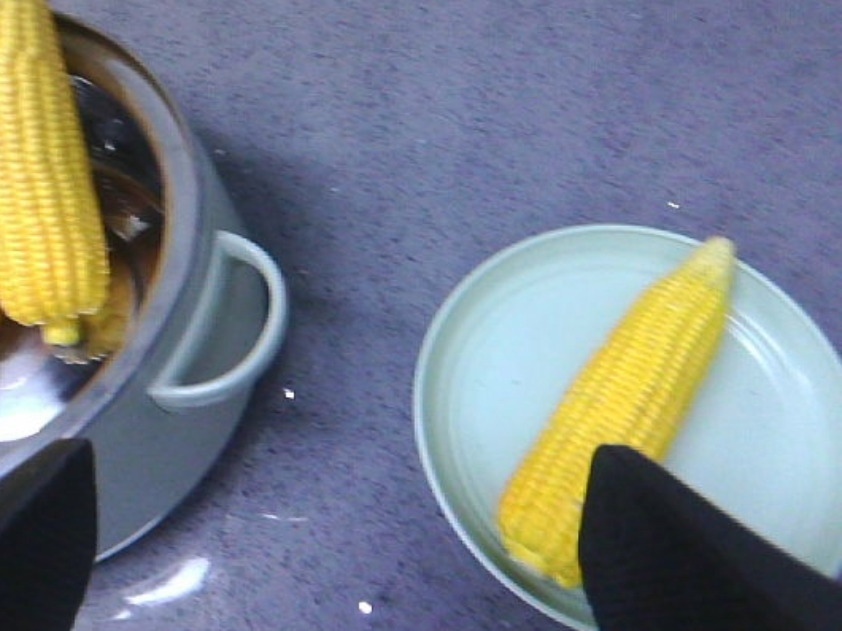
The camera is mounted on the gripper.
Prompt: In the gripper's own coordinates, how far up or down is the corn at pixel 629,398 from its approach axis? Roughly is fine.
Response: 9 centimetres down.

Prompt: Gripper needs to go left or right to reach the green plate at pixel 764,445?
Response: Right.

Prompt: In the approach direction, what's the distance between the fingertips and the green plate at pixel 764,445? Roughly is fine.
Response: Approximately 22 centimetres.

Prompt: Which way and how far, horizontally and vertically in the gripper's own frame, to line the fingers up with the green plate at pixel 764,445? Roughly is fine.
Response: 20 centimetres right / 13 centimetres down.

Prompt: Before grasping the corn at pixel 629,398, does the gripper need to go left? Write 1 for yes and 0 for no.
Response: 0

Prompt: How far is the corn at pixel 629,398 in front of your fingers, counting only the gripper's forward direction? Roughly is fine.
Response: Approximately 20 centimetres.

